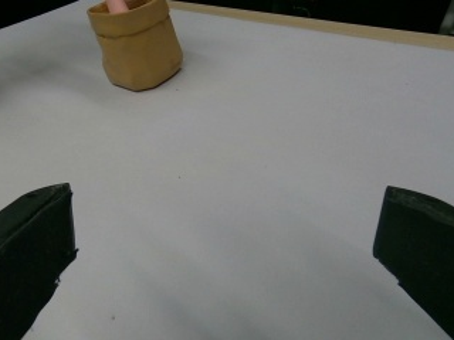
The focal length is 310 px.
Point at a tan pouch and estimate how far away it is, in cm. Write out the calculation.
Pixel: (136, 38)
Opposite edges: (102, 52), (173, 31)
Span in pixels = √((173 - 102)² + (52 - 31)²) = 74 px
True span ≈ 7.3 cm
Distance = focal length · true span / span in pixels = 310 · 7.3 / 74 = 30.6 cm
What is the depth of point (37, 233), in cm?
7.2
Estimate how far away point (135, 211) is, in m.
0.199
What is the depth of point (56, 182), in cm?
23.2
